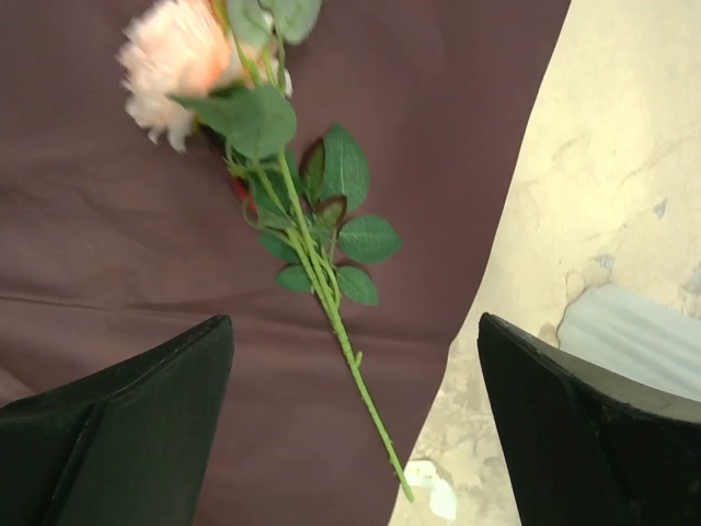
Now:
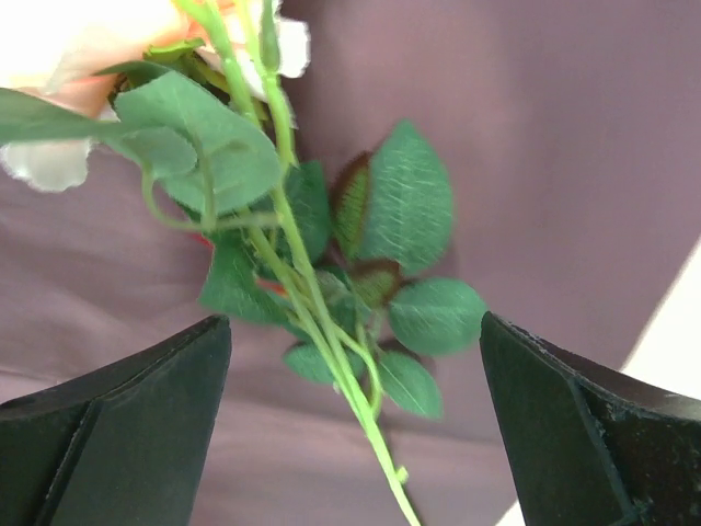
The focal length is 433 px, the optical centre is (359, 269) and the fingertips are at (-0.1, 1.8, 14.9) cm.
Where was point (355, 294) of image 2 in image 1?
[318, 225]
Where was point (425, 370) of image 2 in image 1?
[365, 275]
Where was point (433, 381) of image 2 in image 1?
[371, 282]
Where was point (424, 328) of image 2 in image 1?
[361, 247]
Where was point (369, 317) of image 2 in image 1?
[328, 239]
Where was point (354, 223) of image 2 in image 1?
[316, 178]
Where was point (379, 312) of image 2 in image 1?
[334, 237]
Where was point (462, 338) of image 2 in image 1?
[384, 253]
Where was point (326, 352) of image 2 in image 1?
[306, 263]
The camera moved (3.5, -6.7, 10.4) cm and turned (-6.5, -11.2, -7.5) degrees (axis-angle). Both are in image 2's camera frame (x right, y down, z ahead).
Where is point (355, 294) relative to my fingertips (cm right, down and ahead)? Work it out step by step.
Match in image 1: (318, 225)
Lens distortion: small
With the camera's turn undone = (318, 225) rotated by (6.5, 11.2, 7.5) degrees = (412, 175)
Shift in y = 175 - 294 = -119 px
Pixels from centre = 175 - 269 = -94 px
Depth = (focal length * move down - pixels from centre * move ahead) / shift = (433 * (-6.7) - (-94) * 10.4) / (-119) = (-2901.1 - (-977.6)) / (-119) = -1923.5 / (-119) = 16.2 cm
Right of the camera = (x - centre x) * depth / focal length = (355 - 359) * 16.2 / 433 = -0.1 cm
Down from the camera = (y - centre y) * depth / focal length = (294 - 269) * 16.2 / 433 = 0.9 cm
Offset = (right, down, depth) - fingertips = (-0.1, 0.9, 16.2) - (-0.1, 1.8, 14.9) = (0.0, -0.9, 1.3) cm
If I closed now, would that point be between the fingertips? maybe
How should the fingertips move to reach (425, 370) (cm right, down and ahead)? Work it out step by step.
Match in image 1: (365, 275)
Lens distortion: small
With the camera's turn undone = (365, 275) rotated by (6.5, 11.2, 7.5) degrees = (453, 232)
Shift in y = 232 - 370 = -138 px
Pixels from centre = 232 - 269 = -37 px
Depth = (focal length * move down - pixels from centre * move ahead) / shift = (433 * (-6.7) - (-37) * 10.4) / (-138) = (-2901.1 - (-384.8)) / (-138) = -2516.3 / (-138) = 18.2 cm
Right of the camera = (x - centre x) * depth / focal length = (425 - 359) * 18.2 / 433 = 2.8 cm
Down from the camera = (y - centre y) * depth / focal length = (370 - 269) * 18.2 / 433 = 4.2 cm
Offset = (right, down, depth) - fingertips = (2.8, 4.2, 18.2) - (-0.1, 1.8, 14.9) = (2.9, 2.4, 3.3) cm
If I closed now, would that point be between the fingertips? no
